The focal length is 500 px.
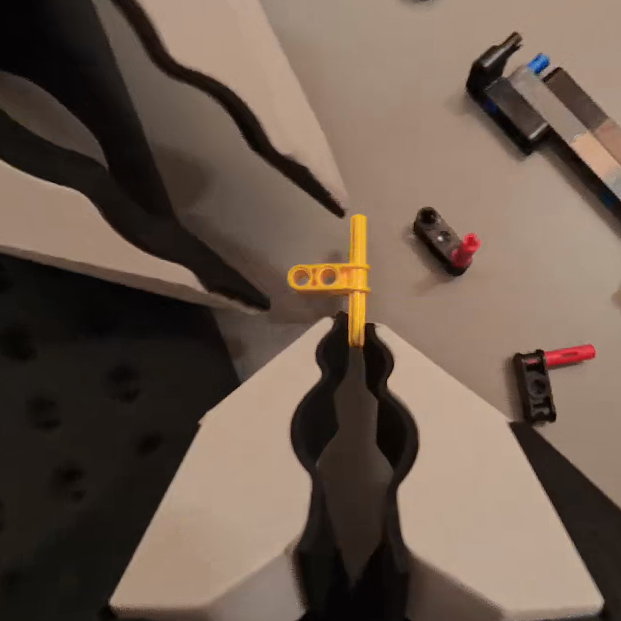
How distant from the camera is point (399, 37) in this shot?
0.584 feet

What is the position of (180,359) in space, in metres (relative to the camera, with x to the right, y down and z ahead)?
(-0.036, 0.015, 0.148)

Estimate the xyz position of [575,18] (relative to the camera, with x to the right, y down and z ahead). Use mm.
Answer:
(90, -95, 172)

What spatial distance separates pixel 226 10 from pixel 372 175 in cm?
8.0

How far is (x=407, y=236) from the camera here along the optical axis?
165 millimetres

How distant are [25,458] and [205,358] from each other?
0.056 meters

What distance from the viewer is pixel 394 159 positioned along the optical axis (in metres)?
0.171

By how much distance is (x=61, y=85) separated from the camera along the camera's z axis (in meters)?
0.165

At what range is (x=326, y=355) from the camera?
119mm

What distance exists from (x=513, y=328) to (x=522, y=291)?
13 millimetres

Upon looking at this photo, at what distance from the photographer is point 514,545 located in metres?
0.065

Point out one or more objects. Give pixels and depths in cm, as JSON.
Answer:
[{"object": "small yellow two-hole connector", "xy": [319, 278], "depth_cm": 14.7}, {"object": "table", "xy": [573, 281], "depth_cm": 15.6}, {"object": "thin yellow axle", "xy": [358, 248], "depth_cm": 14.7}]

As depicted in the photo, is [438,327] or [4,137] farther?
[438,327]

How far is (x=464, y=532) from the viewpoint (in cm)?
6.8

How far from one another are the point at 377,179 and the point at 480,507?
122mm

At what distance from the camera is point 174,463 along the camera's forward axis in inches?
3.41
